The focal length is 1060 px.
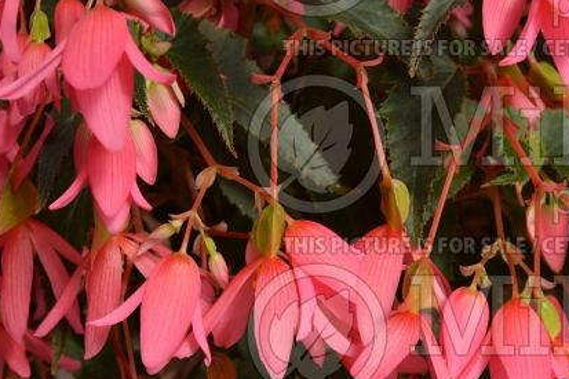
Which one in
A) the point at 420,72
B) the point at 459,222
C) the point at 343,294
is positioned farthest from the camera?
the point at 459,222

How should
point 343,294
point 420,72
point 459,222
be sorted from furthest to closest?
point 459,222 → point 420,72 → point 343,294

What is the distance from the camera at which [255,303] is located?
0.34m

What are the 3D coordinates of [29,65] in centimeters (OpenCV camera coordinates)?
(-9, -4, 36)

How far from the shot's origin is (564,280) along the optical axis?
448mm

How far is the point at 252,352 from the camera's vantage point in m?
0.43

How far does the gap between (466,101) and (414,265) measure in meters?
0.10

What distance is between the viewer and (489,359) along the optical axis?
36 cm

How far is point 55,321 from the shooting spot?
0.40 metres

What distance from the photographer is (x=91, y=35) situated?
0.33 meters

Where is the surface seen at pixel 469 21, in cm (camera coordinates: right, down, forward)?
(9, -8, 50)

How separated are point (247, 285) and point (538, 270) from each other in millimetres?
99

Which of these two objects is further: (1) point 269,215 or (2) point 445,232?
(2) point 445,232

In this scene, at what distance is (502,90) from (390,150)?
56 mm

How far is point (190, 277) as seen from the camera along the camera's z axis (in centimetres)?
35

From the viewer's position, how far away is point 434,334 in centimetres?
37

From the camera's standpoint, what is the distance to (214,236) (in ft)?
1.53

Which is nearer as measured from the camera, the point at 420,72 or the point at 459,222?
the point at 420,72

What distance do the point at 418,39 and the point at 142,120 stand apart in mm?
103

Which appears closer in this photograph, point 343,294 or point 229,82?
point 343,294

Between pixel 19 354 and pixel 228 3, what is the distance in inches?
6.8

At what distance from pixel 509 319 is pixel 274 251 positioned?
81mm

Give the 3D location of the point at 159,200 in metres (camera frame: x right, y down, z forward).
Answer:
(-0.06, 0.00, 0.49)
